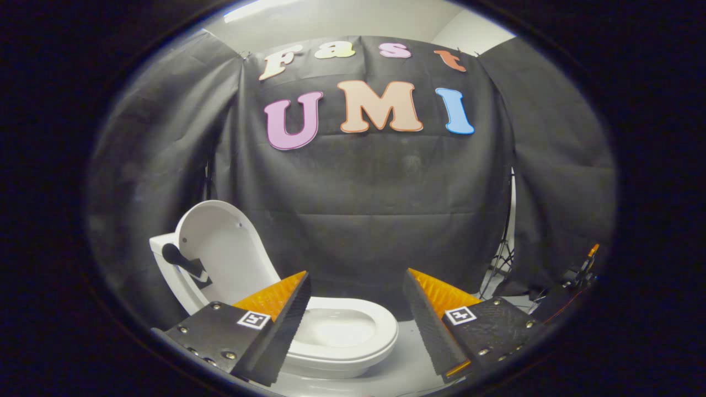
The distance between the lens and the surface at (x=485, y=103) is 62.6 centimetres.
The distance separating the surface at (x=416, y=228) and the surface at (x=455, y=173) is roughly 33.7 centimetres.
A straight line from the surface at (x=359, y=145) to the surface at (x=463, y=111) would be 57.7 centimetres long.
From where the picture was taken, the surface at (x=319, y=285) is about 85.6 centimetres away.
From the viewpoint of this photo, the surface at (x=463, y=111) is 66.7 centimetres away.
